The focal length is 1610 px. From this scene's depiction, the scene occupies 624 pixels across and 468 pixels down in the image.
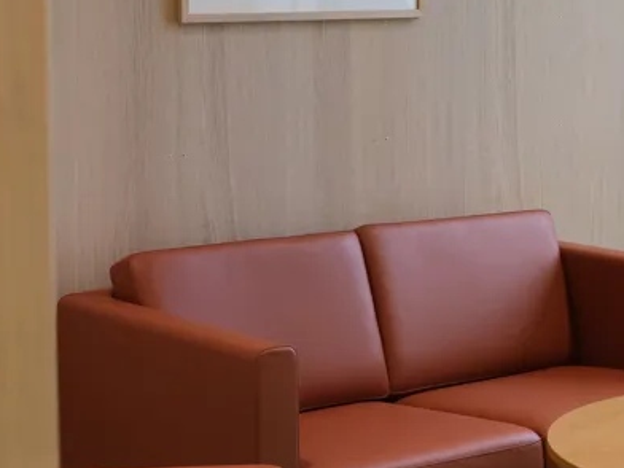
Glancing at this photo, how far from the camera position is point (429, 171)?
4.53m

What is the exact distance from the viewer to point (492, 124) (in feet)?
15.2

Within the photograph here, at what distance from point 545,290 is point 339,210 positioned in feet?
1.98

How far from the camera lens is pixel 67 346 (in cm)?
382

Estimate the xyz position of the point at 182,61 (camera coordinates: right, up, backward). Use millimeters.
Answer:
(-324, 434, -4086)

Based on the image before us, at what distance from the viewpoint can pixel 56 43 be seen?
391 cm

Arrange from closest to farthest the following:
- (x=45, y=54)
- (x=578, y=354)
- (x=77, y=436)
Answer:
(x=45, y=54)
(x=77, y=436)
(x=578, y=354)

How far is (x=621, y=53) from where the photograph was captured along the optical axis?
4.88m

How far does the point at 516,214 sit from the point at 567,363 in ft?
1.45

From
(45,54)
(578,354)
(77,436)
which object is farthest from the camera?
(578,354)

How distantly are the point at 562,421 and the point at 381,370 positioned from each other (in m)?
0.87

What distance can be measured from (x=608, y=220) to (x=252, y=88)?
4.43 ft

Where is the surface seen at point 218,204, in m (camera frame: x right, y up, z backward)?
(-0.24, 0.08, -4.19)

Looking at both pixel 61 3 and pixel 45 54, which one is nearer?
pixel 45 54

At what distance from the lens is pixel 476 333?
424 cm

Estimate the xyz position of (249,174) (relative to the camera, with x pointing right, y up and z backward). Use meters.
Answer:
(-0.16, 0.16, -4.22)

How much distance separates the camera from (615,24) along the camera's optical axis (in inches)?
191

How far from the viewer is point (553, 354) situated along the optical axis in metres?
4.39

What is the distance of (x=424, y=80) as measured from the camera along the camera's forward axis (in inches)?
177

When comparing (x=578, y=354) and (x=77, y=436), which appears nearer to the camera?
(x=77, y=436)

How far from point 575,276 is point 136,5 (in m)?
1.41

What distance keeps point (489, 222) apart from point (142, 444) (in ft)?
4.13
